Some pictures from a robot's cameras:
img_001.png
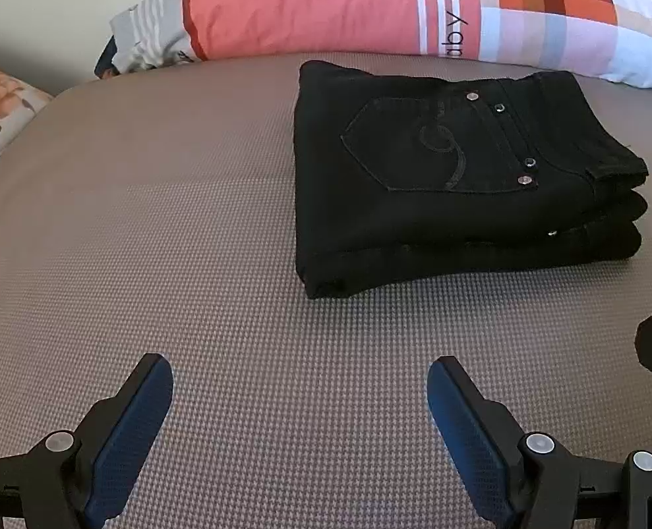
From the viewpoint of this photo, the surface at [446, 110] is 31 cm away.
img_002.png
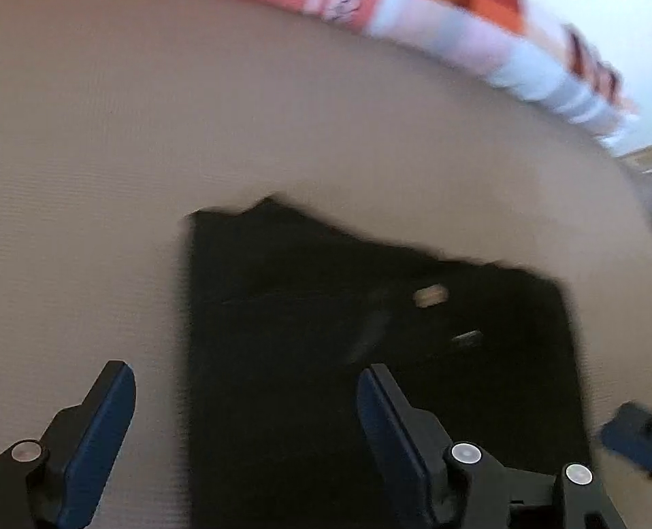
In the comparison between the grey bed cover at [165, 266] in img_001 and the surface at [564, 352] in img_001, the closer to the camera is the surface at [564, 352] in img_001.
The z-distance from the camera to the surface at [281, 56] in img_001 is 48 cm.
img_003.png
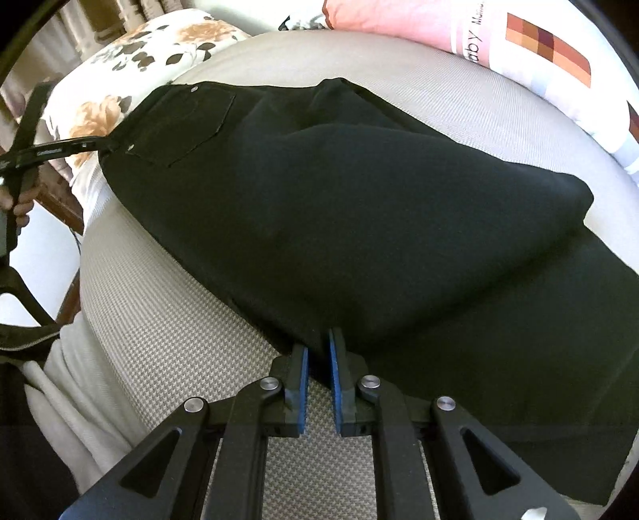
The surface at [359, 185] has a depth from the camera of 14 cm.
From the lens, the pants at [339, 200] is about 14 cm away.
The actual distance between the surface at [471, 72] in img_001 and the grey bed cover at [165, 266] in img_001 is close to 41 cm.
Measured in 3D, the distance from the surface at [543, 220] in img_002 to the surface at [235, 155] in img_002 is 32 cm.
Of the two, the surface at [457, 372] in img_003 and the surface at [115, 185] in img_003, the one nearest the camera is the surface at [457, 372] in img_003.
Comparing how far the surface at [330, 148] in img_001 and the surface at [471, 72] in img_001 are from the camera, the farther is the surface at [471, 72] in img_001.
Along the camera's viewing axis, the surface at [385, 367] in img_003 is 11 cm out.
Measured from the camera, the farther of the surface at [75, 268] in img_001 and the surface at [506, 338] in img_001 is the surface at [75, 268] in img_001.
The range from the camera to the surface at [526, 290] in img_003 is 11 cm.
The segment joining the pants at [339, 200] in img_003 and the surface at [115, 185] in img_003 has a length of 26 cm.
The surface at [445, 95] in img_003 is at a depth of 21 cm.
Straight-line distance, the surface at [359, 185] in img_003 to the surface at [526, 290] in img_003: 13 cm.
